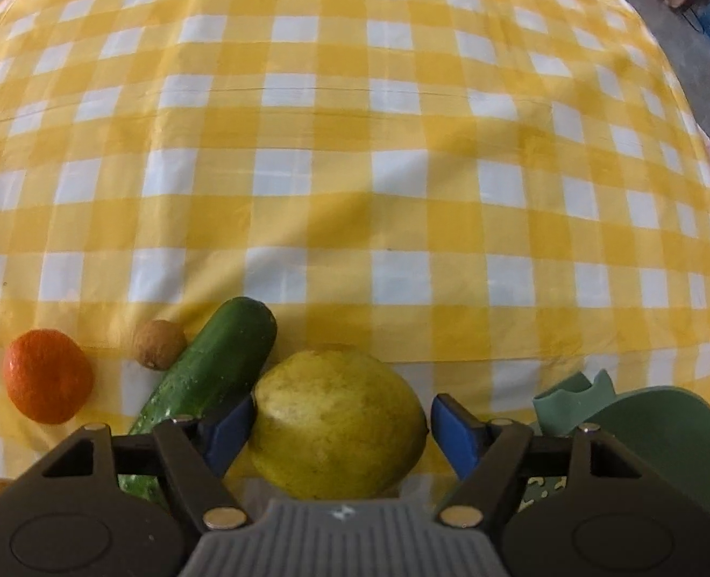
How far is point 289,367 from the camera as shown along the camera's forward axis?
131mm

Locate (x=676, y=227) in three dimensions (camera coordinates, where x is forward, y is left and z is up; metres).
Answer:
(0.236, -0.249, 0.050)

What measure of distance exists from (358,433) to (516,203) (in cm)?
16.5

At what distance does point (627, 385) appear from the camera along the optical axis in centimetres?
20.7

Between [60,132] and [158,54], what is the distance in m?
0.080

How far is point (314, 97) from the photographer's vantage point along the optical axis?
0.213 m

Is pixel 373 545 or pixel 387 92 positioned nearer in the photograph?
pixel 373 545

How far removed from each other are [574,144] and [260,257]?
0.215m

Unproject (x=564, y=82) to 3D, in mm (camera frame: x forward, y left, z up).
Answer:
(241, -155, 153)

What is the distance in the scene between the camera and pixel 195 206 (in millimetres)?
193

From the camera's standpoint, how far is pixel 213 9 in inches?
8.57

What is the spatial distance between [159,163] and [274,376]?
140 millimetres

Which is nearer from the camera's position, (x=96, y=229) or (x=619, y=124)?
(x=96, y=229)

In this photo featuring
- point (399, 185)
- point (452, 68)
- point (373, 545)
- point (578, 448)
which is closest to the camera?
point (373, 545)

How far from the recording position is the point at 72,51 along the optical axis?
0.660ft

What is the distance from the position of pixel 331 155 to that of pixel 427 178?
0.174 feet

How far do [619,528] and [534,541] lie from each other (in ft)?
0.052

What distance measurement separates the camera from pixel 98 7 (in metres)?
0.210

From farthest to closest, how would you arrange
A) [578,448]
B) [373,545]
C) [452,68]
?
[452,68]
[578,448]
[373,545]

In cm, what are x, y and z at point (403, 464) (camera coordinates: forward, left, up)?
(12.0, -1.6, -5.6)

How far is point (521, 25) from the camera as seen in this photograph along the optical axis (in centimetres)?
25.1

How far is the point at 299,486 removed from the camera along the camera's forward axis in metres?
0.116
